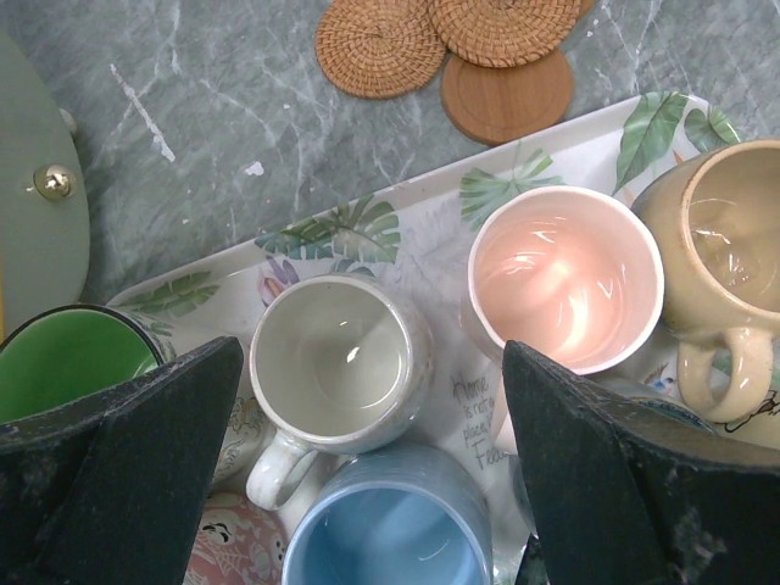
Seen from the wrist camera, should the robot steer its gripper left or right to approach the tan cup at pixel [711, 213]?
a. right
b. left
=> a. right
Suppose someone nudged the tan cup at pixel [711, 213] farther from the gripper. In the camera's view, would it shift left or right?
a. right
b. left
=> a. right
